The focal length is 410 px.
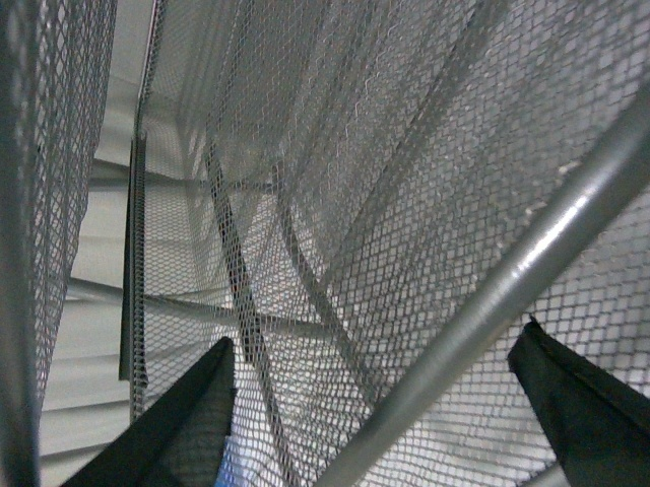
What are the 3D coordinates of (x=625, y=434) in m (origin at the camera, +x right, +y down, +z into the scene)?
(0.051, 0.032, 0.069)

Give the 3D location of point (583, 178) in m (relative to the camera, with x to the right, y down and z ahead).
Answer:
(0.065, -0.018, 0.101)

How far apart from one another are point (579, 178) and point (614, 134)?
0.012 meters

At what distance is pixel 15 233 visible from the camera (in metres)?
0.100

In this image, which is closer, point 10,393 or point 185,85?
point 10,393

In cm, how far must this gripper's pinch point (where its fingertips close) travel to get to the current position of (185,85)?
30.1

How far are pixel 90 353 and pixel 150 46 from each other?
371 mm

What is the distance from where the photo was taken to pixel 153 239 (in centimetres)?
24.8

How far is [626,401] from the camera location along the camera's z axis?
7.2 centimetres

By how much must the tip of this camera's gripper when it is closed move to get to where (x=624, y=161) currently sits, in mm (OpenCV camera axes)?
(63, -43, -5)

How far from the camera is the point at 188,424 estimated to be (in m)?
0.072

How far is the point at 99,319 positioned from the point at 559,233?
48.2 centimetres

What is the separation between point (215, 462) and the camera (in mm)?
85

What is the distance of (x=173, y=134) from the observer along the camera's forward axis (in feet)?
1.128

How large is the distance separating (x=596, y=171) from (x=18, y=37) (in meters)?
0.153

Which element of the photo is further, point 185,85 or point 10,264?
point 185,85

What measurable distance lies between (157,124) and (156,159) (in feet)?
0.122

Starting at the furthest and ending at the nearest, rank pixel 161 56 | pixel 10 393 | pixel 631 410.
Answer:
1. pixel 161 56
2. pixel 10 393
3. pixel 631 410

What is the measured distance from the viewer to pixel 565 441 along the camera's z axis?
0.274 ft

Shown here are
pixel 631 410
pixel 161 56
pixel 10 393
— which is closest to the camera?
pixel 631 410

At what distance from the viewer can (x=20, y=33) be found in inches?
4.08

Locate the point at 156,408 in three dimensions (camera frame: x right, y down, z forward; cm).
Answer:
(-3.1, 2.9, 7.4)

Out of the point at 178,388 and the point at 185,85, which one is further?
the point at 185,85

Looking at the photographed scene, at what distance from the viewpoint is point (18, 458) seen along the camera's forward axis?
0.105 metres

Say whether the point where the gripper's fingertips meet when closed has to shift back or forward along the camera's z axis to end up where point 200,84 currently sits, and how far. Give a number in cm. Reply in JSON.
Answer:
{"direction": "forward", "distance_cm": 22.9}

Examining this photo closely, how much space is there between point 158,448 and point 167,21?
0.318 metres

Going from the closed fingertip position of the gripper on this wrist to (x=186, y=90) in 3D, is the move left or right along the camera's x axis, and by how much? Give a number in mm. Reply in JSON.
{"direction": "left", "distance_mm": 122}
